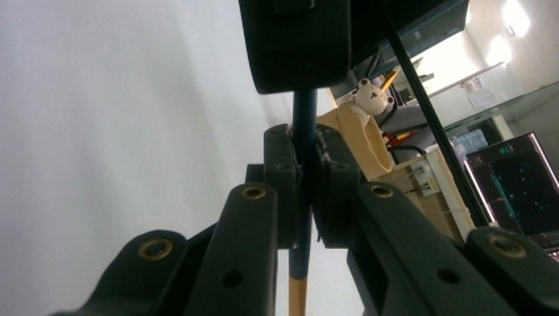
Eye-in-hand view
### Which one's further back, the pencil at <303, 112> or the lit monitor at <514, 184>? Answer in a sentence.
The more distant is the lit monitor.

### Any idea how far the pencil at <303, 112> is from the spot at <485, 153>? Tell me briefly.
Around 76.2 inches.

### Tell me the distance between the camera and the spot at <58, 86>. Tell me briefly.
5.2 inches from the camera.

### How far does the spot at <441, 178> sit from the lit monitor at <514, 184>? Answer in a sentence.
The distance is about 20.1 inches.

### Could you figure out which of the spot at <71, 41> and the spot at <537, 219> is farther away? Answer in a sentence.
It's the spot at <537, 219>.

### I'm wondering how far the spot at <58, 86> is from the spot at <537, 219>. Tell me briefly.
Best guess: 79.7 inches.

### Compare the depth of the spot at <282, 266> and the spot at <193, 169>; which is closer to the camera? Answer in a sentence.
The closer one is the spot at <193, 169>.

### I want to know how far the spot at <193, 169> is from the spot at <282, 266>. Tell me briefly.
Around 3.9 inches.

